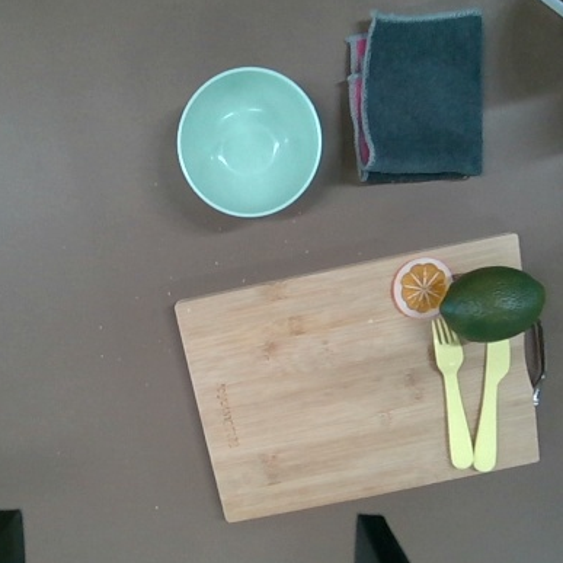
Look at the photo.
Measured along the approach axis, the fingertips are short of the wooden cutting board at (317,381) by 386 mm.
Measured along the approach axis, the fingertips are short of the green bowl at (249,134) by 363 mm.
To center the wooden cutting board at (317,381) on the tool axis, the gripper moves 99 mm right and 44 mm down.
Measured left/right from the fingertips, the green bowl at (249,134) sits 30 mm right.
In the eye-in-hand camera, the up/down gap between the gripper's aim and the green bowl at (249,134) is 187 mm up.
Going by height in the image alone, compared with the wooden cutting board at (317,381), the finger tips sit lower.
